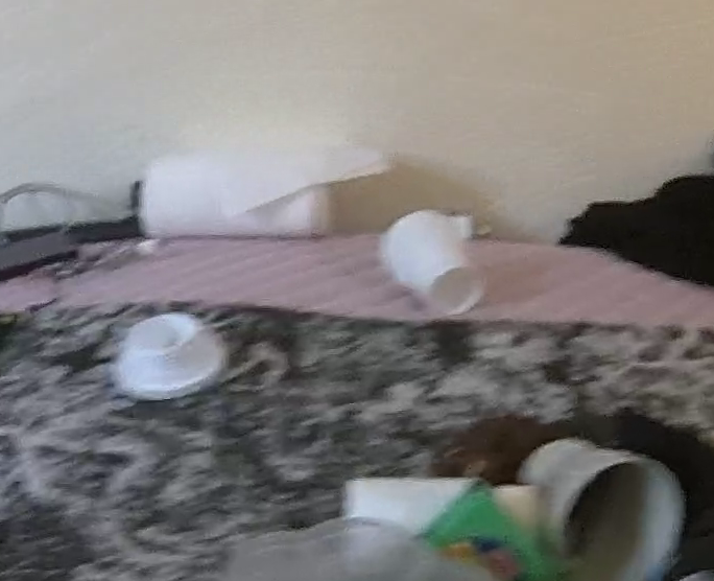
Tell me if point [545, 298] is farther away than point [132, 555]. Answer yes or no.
yes
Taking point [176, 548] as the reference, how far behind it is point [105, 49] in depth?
about 36.9 cm
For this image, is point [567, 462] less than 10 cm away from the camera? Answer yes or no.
no
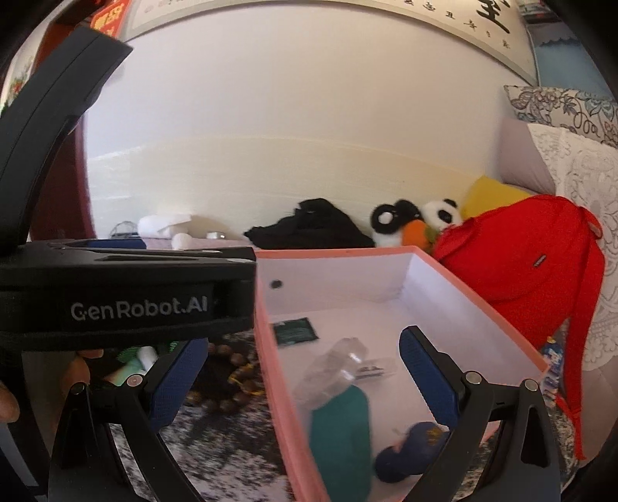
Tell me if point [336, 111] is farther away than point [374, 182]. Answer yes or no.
no
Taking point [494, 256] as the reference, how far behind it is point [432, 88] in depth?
about 16.5 cm
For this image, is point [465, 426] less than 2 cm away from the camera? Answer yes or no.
no
